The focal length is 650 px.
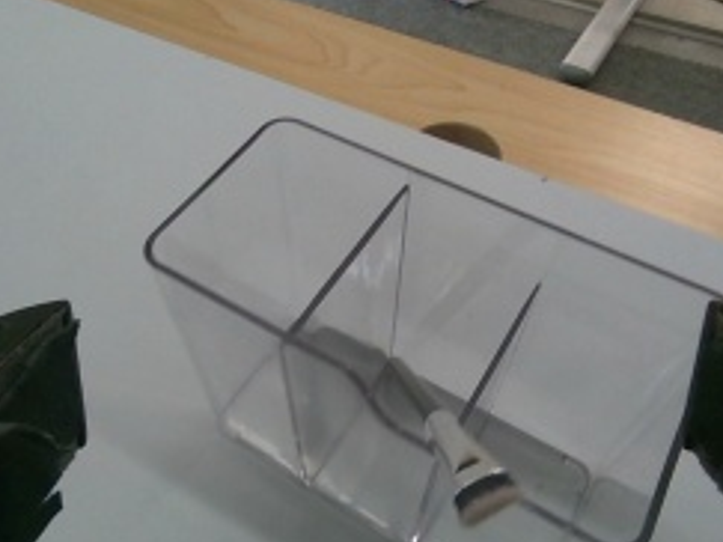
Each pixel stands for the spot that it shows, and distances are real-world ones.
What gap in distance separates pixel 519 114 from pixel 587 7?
139.6 centimetres

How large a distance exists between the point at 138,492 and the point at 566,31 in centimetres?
155.2

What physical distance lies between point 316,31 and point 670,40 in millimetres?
1349

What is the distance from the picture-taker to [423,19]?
1.56 metres

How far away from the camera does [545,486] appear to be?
0.22 m

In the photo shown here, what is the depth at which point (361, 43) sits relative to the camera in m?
0.41

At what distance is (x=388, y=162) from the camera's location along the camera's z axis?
6.81 inches

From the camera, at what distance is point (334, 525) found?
8.46 inches

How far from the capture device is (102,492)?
0.719 ft

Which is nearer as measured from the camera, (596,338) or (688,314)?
(688,314)

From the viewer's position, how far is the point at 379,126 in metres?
0.34

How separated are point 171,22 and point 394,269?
0.32 metres

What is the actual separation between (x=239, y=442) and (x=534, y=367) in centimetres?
10.6

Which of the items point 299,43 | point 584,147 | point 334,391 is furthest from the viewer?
point 299,43

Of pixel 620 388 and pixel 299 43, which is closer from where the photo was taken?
pixel 620 388

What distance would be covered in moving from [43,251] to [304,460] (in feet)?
0.54

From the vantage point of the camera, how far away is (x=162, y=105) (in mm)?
345

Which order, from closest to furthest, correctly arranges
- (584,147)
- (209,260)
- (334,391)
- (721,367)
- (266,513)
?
(721,367) < (334,391) < (209,260) < (266,513) < (584,147)

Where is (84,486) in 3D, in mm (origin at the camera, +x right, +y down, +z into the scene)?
(-98, 76, 220)

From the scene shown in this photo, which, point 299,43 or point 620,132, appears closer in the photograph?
point 620,132

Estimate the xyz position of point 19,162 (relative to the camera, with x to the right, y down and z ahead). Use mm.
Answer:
(-174, -55, 319)

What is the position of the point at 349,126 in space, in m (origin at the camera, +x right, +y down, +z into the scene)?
(-0.007, -0.074, 0.336)

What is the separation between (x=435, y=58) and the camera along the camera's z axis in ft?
1.33
